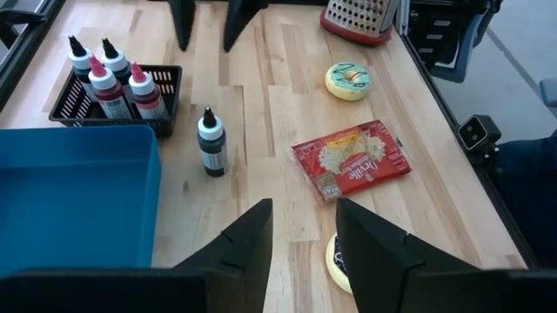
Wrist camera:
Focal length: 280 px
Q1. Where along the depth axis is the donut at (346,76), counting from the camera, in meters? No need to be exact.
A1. 0.50 m

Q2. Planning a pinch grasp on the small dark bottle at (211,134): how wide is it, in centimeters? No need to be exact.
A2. 3 cm

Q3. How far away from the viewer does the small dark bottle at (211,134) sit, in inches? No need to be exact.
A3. 13 in

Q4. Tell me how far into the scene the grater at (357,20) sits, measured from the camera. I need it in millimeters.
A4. 570 mm

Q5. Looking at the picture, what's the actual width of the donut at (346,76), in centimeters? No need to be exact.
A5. 8 cm

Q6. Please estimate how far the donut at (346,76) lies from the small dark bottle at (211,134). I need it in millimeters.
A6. 291 mm

